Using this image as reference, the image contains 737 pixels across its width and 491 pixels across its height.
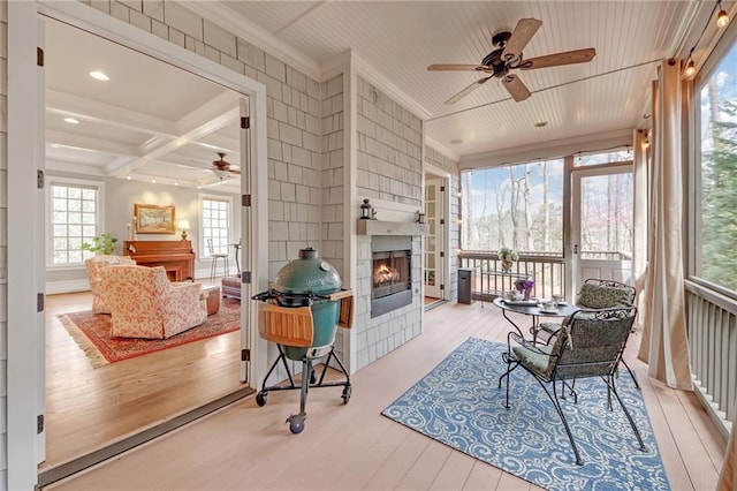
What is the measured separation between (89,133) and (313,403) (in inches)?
225

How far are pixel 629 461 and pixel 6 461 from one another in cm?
331

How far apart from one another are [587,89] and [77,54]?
5229 millimetres

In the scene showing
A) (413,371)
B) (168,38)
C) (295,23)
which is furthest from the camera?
(413,371)

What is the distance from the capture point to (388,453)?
1838 mm

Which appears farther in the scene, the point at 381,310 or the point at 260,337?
the point at 381,310

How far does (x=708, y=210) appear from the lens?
238 cm

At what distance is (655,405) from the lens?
235 cm

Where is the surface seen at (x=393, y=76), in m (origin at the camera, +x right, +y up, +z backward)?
(0.26, 1.79, -3.22)

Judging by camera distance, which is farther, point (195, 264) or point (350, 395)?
point (195, 264)

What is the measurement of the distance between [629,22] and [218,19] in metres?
3.19

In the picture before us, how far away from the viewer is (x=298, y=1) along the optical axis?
7.25 ft

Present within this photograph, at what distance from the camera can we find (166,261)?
7.75 metres

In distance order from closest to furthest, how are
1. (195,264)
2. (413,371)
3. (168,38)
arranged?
1. (168,38)
2. (413,371)
3. (195,264)

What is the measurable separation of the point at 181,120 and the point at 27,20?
306 cm

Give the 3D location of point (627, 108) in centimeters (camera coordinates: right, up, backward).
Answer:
(339, 179, -397)

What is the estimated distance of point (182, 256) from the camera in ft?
26.3

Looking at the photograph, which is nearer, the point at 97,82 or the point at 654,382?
the point at 654,382

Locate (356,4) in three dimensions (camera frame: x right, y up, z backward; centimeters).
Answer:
(-9, 178, -224)

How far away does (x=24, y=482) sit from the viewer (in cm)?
152

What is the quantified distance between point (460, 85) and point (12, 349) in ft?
13.5

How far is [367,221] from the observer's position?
290cm

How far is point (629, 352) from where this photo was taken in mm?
3488
